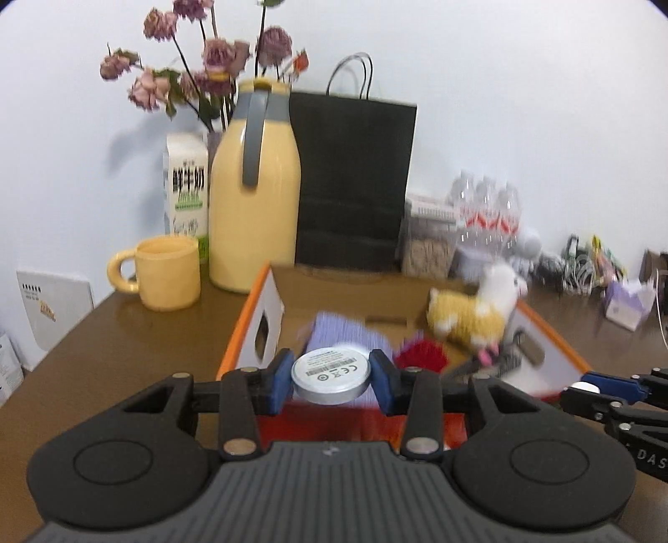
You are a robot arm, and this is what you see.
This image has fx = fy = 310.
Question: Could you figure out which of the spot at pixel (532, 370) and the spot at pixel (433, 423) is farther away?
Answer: The spot at pixel (532, 370).

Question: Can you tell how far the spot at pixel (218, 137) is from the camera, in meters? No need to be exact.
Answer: ~0.49 m.

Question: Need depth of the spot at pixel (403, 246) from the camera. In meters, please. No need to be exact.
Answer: ~0.60 m.

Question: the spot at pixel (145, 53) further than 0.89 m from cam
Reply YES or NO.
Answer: NO.

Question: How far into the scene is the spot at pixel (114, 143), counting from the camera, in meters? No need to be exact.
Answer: ~0.58 m.

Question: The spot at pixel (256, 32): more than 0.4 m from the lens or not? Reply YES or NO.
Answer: YES.

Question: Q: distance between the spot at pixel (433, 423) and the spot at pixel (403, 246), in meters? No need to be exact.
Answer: ~0.55 m.

